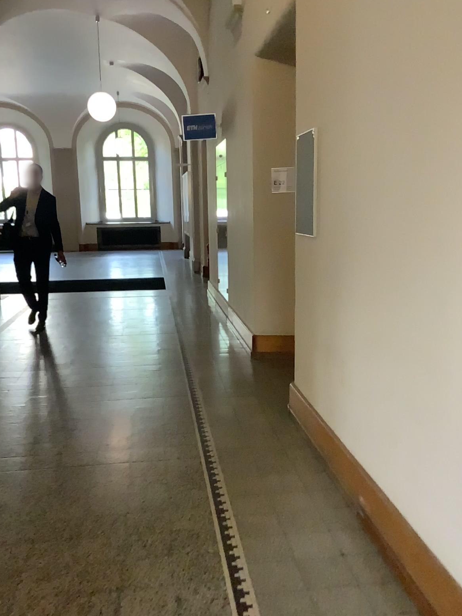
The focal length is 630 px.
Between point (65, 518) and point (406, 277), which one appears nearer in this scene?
point (406, 277)

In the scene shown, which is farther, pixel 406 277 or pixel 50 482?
pixel 50 482

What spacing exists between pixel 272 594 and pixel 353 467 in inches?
35.8

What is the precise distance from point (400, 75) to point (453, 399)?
119 cm

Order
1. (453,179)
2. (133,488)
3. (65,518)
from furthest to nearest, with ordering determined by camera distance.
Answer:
(133,488)
(65,518)
(453,179)

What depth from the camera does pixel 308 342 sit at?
3875mm

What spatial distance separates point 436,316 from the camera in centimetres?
212

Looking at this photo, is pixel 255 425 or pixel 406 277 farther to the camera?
pixel 255 425

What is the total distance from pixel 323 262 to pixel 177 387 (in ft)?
6.40

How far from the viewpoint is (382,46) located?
2489 mm

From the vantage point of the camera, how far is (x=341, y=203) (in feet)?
10.3

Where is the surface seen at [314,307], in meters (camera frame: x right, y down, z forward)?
(0.49, 0.00, 3.73)

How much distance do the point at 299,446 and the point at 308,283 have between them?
0.98 meters

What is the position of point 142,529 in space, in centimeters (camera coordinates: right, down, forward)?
(-40, 99, 280)

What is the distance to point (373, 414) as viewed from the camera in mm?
2793

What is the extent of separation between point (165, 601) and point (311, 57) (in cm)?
291

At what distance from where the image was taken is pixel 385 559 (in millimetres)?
2513

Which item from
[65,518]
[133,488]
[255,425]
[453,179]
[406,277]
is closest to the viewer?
[453,179]

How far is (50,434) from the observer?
3972 mm

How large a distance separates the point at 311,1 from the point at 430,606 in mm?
3040

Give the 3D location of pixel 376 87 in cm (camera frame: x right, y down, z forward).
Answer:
(59, -90, 258)

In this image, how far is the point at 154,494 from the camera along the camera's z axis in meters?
3.15

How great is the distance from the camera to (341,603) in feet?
7.42
